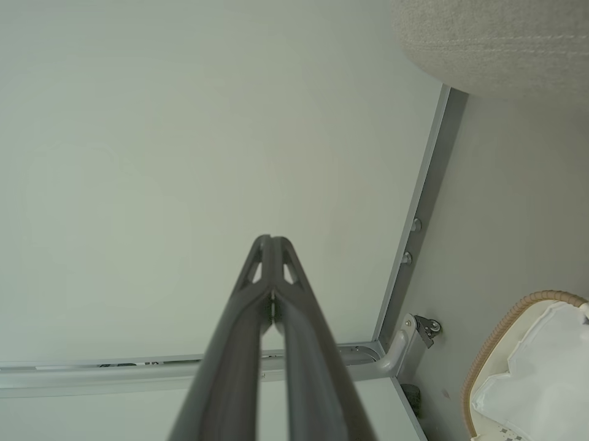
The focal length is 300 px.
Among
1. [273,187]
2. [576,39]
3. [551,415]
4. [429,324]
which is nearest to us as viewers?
[576,39]

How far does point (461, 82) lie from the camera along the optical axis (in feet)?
0.950

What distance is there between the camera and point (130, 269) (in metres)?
0.682

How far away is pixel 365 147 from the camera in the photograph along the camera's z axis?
655 mm

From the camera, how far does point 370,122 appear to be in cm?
62.9

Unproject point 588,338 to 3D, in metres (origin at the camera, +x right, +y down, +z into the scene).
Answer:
(0.358, 0.144, 0.386)

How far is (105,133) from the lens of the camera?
53.5cm

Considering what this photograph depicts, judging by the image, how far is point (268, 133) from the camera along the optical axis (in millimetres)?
603

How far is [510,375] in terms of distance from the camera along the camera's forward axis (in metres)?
0.444

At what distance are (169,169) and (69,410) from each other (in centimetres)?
67.1

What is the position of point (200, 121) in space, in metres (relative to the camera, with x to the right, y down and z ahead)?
(-0.181, -0.191, 0.565)

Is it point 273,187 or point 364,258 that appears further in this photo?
point 364,258

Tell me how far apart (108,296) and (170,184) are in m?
0.352

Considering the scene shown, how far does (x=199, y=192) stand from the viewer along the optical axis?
63.0 cm

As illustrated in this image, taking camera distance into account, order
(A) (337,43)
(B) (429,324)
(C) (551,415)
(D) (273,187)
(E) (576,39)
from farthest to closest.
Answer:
1. (B) (429,324)
2. (D) (273,187)
3. (A) (337,43)
4. (C) (551,415)
5. (E) (576,39)

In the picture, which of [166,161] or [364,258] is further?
[364,258]

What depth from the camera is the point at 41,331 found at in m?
0.720

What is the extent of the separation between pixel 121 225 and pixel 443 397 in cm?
85.5

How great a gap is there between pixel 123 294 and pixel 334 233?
54.6 cm

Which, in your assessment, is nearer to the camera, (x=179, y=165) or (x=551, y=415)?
(x=551, y=415)

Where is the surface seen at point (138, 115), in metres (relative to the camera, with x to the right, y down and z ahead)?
(-0.291, -0.197, 0.535)

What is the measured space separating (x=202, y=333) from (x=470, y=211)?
2.386 feet

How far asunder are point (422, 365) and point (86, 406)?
0.885 m
